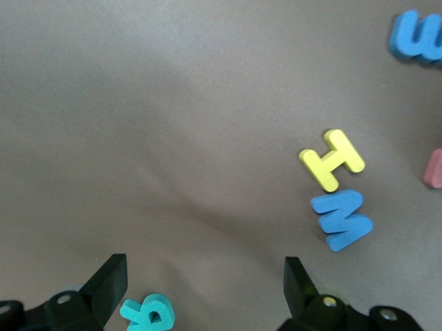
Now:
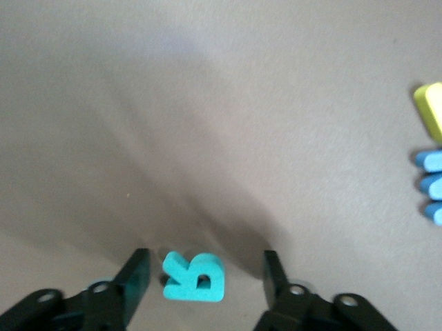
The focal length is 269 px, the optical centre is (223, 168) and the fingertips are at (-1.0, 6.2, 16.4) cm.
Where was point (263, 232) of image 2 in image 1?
[202, 272]
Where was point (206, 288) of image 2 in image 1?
[158, 322]
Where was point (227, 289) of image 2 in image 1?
[176, 319]
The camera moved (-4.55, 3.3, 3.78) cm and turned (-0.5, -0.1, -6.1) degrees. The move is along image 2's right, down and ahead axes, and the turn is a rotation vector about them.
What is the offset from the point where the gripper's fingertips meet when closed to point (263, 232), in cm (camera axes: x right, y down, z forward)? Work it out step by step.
In image 1: (202, 272)
Lens distortion: small
Corrected for the turn = (202, 272) rotated by (0.5, 0.1, 6.1) degrees = (192, 267)
Disparity in x = 192 − 263 = -71 px
Pixels from centre = 192 − 223 = -31 px
Depth = (focal length × move right − pixels from centre × move ahead) ÷ disparity = (269 × (-4.55) − (-31) × 3.78) ÷ (-71) = (-1223.95 − (-117.18)) ÷ (-71) = -1106.77 ÷ (-71) = 15.6 cm
Right of the camera = (x − centre x) × depth ÷ focal length = (263 − 223) × 15.6 ÷ 269 = 2.3 cm
Down from the camera = (y − centre y) × depth ÷ focal length = (232 − 168) × 15.6 ÷ 269 = 3.7 cm
From the fingertips = (right, down, depth) − fingertips = (2.3, 3.7, 15.6) − (-1.0, 6.2, 16.4) = (3.3, -2.5, -0.8) cm
Would the fingertips close on that exact spot? no
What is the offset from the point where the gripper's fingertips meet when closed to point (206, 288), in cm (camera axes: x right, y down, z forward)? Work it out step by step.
In image 1: (158, 322)
Lens distortion: small
Corrected for the turn = (158, 322) rotated by (0.5, 0.1, 6.1) degrees = (143, 311)
Disparity in x = 143 − 206 = -63 px
Pixels from centre = 143 − 223 = -80 px
Depth = (focal length × move right − pixels from centre × move ahead) ÷ disparity = (269 × (-4.55) − (-80) × 3.78) ÷ (-63) = (-1223.95 − (-302.4)) ÷ (-63) = -921.55 ÷ (-63) = 14.6 cm
Right of the camera = (x − centre x) × depth ÷ focal length = (206 − 223) × 14.6 ÷ 269 = -0.9 cm
Down from the camera = (y − centre y) × depth ÷ focal length = (288 − 168) × 14.6 ÷ 269 = 6.5 cm
From the fingertips = (right, down, depth) − fingertips = (-0.9, 6.5, 14.6) − (-1.0, 6.2, 16.4) = (0.1, 0.3, -1.8) cm
Would the fingertips close on that exact spot? yes
